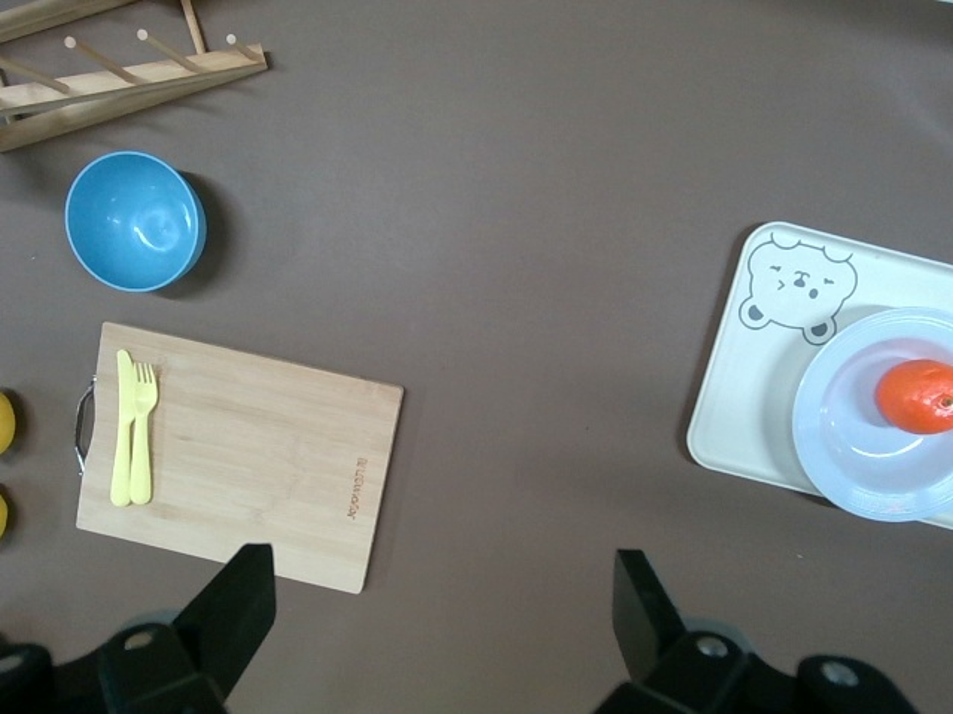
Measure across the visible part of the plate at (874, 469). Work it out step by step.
Real span: about 21.3 cm
Edge pixels: (872, 316), (872, 518)
Apparent span = 518 - 316 = 202 px
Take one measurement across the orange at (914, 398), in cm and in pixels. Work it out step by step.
Real span: about 7.1 cm
Edge pixels: (914, 360), (914, 432)
Apparent span = 432 - 360 = 72 px
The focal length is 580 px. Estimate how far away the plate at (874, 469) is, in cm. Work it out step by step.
Depth = focal length * real span / apparent span = 580 * 21.3 / 202 = 61.2 cm
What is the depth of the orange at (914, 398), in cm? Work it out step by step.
Depth = focal length * real span / apparent span = 580 * 7.1 / 72 = 57.2 cm
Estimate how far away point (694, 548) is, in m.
0.63
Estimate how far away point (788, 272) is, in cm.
59.4
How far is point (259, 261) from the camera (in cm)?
61.3
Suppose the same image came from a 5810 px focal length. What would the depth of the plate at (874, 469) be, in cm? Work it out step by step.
Depth = focal length * real span / apparent span = 5810 * 21.3 / 202 = 612.6 cm
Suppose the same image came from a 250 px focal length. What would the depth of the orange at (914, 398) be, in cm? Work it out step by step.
Depth = focal length * real span / apparent span = 250 * 7.1 / 72 = 24.7 cm
